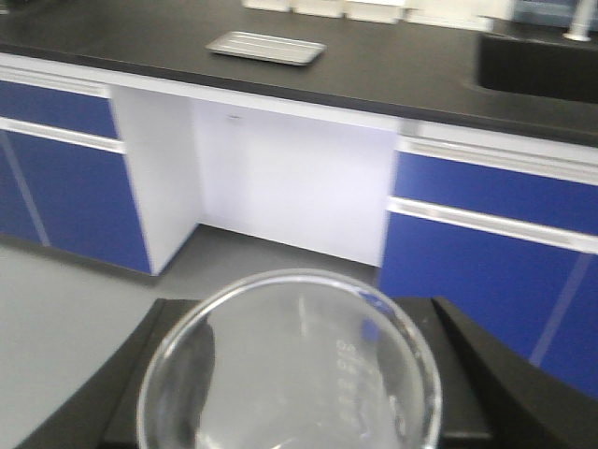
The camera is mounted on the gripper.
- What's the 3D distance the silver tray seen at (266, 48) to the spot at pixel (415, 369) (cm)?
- ~107.0 centimeters
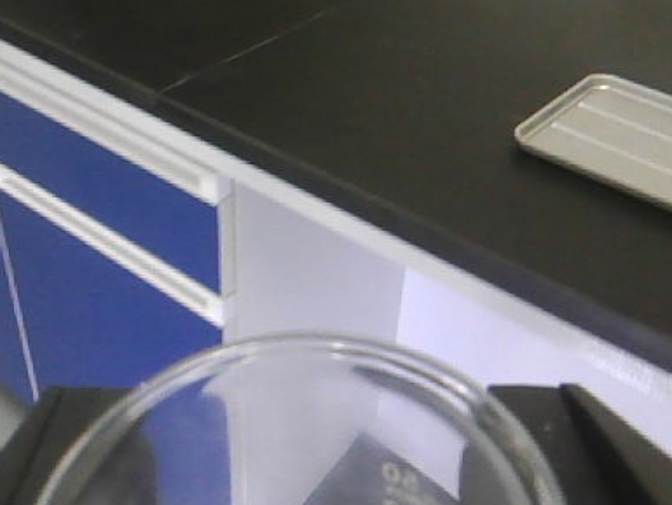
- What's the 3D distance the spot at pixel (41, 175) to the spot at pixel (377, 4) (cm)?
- ~40.9 centimeters
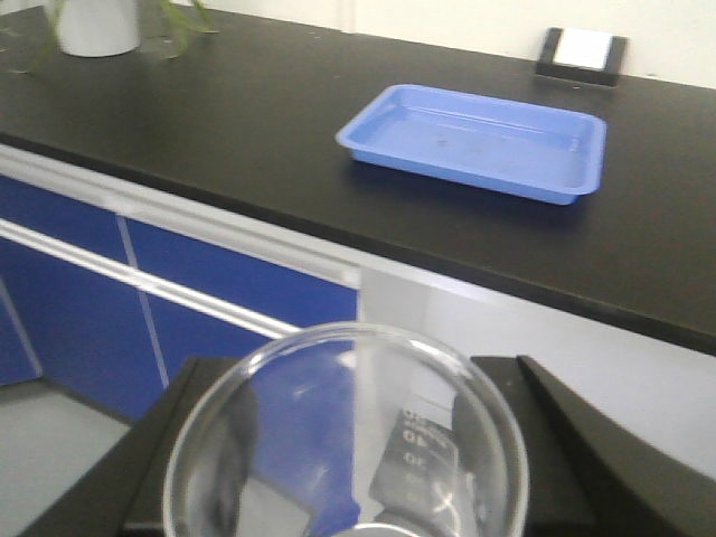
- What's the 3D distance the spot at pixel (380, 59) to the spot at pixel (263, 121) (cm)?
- ~36.6 centimeters
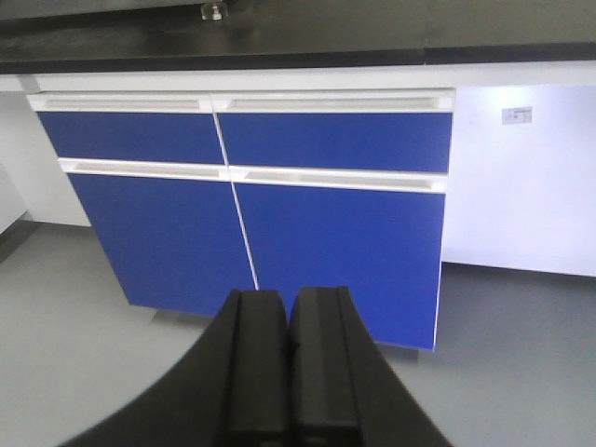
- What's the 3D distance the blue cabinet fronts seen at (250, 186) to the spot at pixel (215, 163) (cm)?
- ~8.0 centimeters
